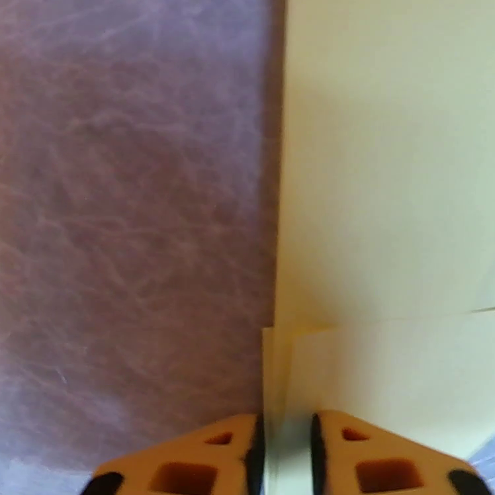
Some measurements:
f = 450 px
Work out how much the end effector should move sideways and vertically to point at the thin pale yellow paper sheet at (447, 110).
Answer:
4.1 cm right, 6.1 cm up.
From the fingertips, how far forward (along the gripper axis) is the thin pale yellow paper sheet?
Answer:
1.9 cm.
